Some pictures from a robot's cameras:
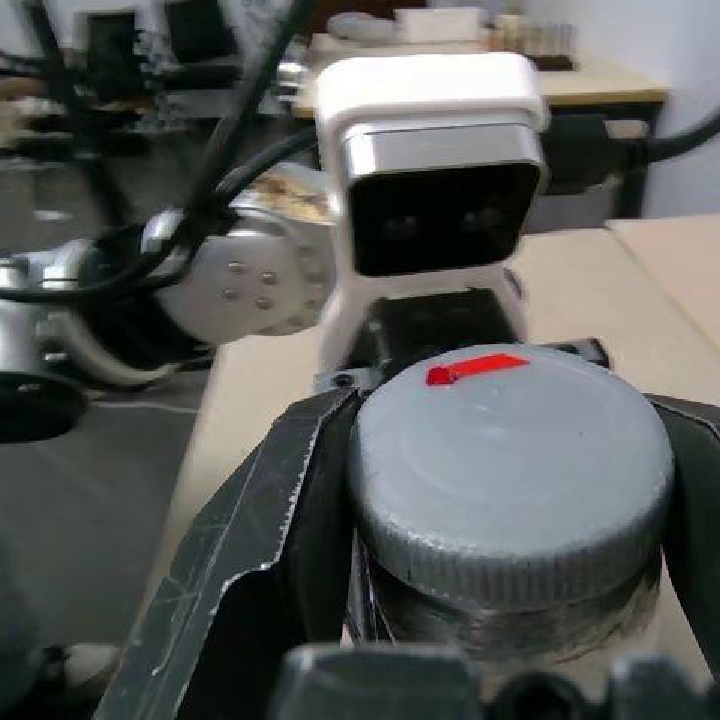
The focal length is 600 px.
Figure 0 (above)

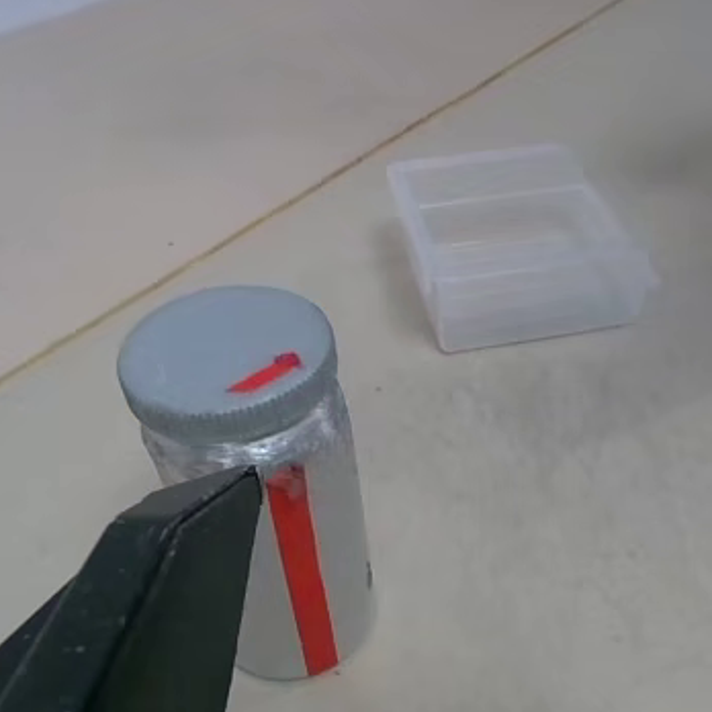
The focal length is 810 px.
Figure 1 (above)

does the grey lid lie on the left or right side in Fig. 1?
left
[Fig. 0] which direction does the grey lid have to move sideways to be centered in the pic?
left
